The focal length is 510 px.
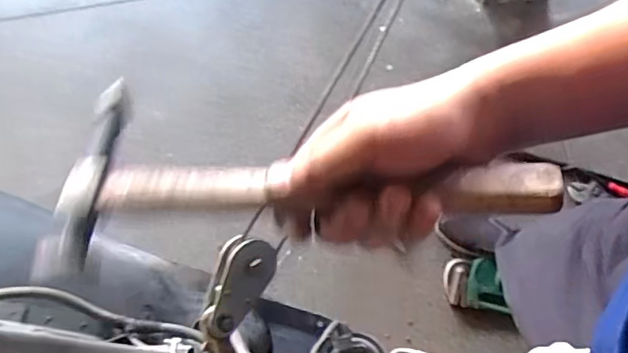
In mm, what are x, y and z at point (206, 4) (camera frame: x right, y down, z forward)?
(-330, -532, 1575)

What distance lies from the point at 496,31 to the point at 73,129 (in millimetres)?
1235

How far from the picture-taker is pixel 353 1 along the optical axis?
1516 millimetres

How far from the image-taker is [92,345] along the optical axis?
1.377 feet

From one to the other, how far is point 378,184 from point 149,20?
4.905 feet

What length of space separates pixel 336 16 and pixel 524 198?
1.32m

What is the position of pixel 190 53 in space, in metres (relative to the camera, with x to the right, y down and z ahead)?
(-0.363, -0.361, 1.500)

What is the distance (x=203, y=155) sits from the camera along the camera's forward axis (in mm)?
1415

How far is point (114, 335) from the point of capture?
0.50m

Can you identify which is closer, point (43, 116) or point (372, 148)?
point (372, 148)

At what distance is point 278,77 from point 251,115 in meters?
0.14

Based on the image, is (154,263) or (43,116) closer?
(154,263)

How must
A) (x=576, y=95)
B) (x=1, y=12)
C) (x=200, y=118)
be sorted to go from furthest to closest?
(x=1, y=12), (x=200, y=118), (x=576, y=95)

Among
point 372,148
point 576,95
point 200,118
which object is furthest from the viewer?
point 200,118

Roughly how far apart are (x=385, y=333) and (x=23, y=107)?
3.851ft

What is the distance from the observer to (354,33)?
1.50 m

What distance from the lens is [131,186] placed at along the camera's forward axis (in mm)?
332

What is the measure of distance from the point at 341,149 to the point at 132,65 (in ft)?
4.58

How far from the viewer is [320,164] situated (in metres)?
0.28

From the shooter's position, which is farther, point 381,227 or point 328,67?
point 328,67

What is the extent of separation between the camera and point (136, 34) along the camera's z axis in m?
1.58

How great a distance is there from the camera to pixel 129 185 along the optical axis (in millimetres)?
332

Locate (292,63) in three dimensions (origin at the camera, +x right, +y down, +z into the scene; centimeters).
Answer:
(-6.2, -32.6, 147.4)
